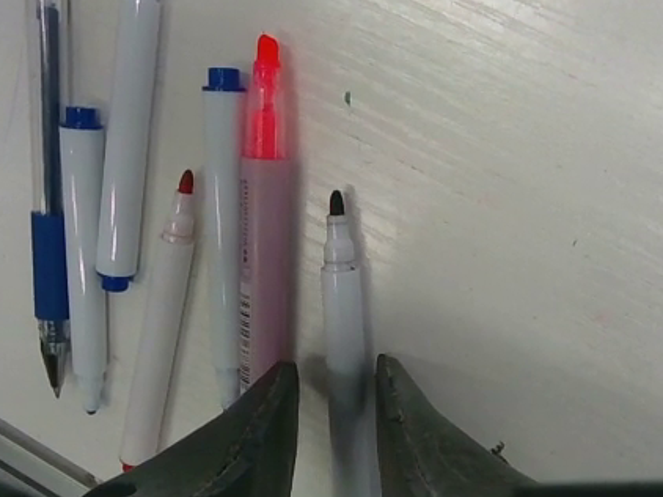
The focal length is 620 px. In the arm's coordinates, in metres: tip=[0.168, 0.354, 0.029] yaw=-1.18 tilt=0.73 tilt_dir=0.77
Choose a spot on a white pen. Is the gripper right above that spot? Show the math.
White pen: at (349, 416)
Spot straight below the gripper: (335, 374)
Gap right in the picture ≈ 0.004 m
Gap up in the picture ≈ -0.010 m
Picture right, in the arm's axes = (cos(yaw), sin(yaw)) = (cos(-1.18), sin(-1.18)) = (0.381, -0.925)
Picture up, in the arm's axes = (-sin(yaw), cos(yaw)) = (0.925, 0.381)
Move = gap right × picture right + gap up × picture up = 0.004 × (0.381, -0.925) + (-0.010) × (0.925, 0.381) = (-0.008, -0.008) m
New position = tip + move = (0.168, 0.354) + (-0.008, -0.008) = (0.160, 0.346) m
Distance to move = √((-0.008)² + (-0.008)²) = 0.011 m
Lined up (within 0.02 m)? 0.011 < 0.02, so yes
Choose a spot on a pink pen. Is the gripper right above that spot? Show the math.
Pink pen: at (266, 170)
Spot straight below the gripper: (335, 374)
Gap right in the picture ≈ -0.013 m
Gap up in the picture ≈ 0.047 m
Picture right, in the arm's axes = (cos(yaw), sin(yaw)) = (cos(-1.18), sin(-1.18)) = (0.381, -0.925)
Picture up, in the arm's axes = (-sin(yaw), cos(yaw)) = (0.925, 0.381)
Move = gap right × picture right + gap up × picture up = -0.013 × (0.381, -0.925) + 0.047 × (0.925, 0.381) = (0.039, 0.030) m
New position = tip + move = (0.168, 0.354) + (0.039, 0.030) = (0.207, 0.384) m
Distance to move = √(0.039² + 0.030²) = 0.049 m
Lined up (within 0.02 m)? 0.049 ≥ 0.02, so no
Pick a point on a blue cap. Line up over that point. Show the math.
Blue cap: at (223, 77)
Spot straight below the gripper: (335, 374)
Gap right in the picture ≈ -0.022 m
Gap up in the picture ≈ 0.067 m
Picture right, in the arm's axes = (cos(yaw), sin(yaw)) = (cos(-1.18), sin(-1.18)) = (0.381, -0.925)
Picture up, in the arm's axes = (-sin(yaw), cos(yaw)) = (0.925, 0.381)
Move = gap right × picture right + gap up × picture up = -0.022 × (0.381, -0.925) + 0.067 × (0.925, 0.381) = (0.054, 0.046) m
New position = tip + move = (0.168, 0.354) + (0.054, 0.046) = (0.222, 0.400) m
Distance to move = √(0.054² + 0.046²) = 0.071 m
Lined up before moving (within 0.02 m)? 0.071 ≥ 0.02, so no
